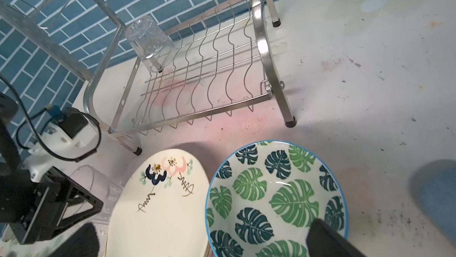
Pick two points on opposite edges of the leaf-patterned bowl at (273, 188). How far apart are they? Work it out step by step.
True size ≈ 12.0 cm
Edges: (206, 218), (347, 213)
Apparent size = √((347 - 206)² + (218 - 213)²) = 141 px
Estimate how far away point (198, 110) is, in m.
0.440
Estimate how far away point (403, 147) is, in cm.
24.4
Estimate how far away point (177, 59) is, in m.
0.584
